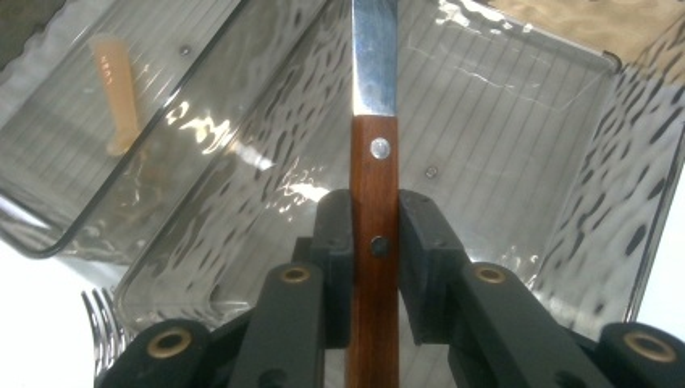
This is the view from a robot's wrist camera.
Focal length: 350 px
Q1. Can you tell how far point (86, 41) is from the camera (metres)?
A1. Roughly 0.243 metres from the viewpoint.

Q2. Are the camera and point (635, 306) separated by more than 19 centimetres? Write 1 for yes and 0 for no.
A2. 0

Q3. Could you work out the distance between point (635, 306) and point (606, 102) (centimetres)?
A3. It's about 14.9 centimetres.

